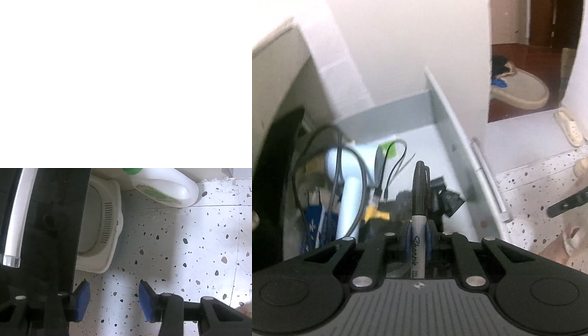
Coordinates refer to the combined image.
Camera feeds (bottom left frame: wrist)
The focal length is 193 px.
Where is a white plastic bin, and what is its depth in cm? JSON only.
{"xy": [101, 223], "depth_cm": 64.4}
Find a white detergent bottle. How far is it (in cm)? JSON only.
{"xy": [159, 182], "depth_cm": 47.5}
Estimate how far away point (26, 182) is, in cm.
20.2
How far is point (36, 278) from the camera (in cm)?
25.1
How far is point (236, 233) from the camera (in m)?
0.47
